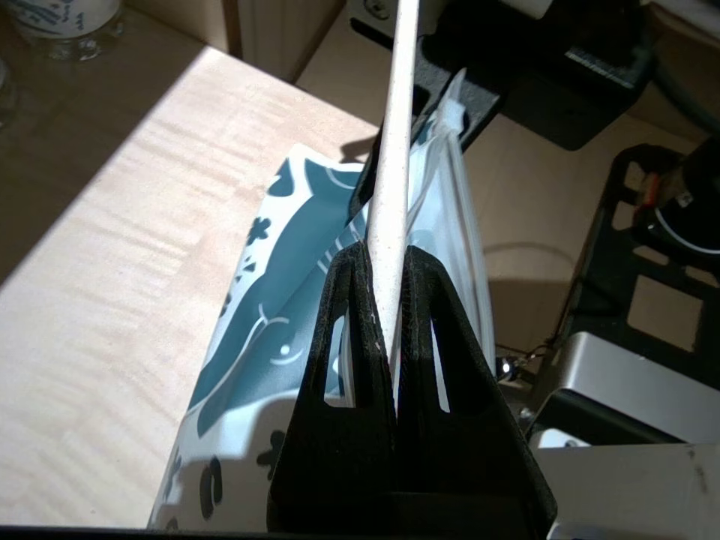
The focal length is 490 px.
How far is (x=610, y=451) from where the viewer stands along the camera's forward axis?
27.5 centimetres

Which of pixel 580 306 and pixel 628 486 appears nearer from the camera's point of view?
pixel 628 486

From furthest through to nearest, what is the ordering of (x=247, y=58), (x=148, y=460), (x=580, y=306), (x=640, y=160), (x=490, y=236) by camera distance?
1. (x=490, y=236)
2. (x=640, y=160)
3. (x=580, y=306)
4. (x=247, y=58)
5. (x=148, y=460)

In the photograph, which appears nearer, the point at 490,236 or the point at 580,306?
the point at 580,306

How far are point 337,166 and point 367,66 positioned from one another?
3.765ft

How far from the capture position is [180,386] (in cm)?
26.0

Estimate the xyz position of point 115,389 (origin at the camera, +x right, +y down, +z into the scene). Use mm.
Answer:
(-129, 63, 252)

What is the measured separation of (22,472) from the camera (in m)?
0.230

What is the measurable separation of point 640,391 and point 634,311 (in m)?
0.071

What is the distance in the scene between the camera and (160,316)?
0.886ft

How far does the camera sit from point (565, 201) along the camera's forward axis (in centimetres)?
127.0

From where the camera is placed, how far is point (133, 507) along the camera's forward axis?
0.234 m

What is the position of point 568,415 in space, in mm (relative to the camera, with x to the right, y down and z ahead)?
(162, 113, 383)

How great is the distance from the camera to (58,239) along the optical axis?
0.275m

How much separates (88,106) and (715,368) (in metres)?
0.511

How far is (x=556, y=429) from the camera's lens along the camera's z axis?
15.14 inches

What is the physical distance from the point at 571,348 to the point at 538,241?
2.824 feet
